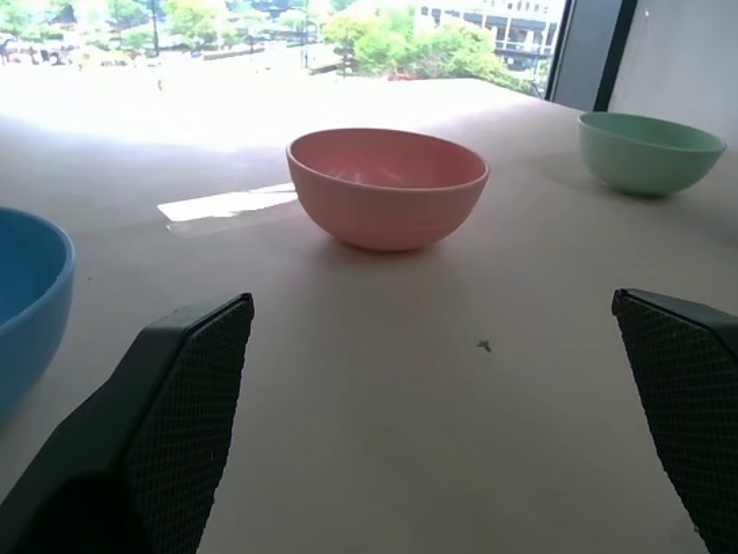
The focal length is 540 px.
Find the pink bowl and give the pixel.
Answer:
[386, 186]

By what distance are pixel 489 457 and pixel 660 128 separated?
458mm

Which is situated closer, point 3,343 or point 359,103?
point 3,343

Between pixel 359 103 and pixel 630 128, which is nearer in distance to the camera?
pixel 630 128

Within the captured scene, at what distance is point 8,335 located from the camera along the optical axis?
165mm

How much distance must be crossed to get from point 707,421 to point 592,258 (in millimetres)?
299

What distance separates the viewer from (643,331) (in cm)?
9.1

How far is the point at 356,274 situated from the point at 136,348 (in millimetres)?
239

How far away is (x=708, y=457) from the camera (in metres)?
0.073

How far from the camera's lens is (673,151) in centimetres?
42.7

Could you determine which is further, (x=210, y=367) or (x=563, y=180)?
(x=563, y=180)

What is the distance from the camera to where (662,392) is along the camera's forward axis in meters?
0.084

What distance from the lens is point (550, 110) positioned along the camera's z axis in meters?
0.771

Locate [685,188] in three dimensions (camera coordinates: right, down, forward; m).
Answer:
(0.276, -0.077, 0.469)

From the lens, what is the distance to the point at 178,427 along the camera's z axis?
0.071 metres

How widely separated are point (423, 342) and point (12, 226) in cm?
17.7

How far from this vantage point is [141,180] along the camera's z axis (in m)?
0.422

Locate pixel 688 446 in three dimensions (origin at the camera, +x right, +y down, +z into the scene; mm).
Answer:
(45, 24, 77)
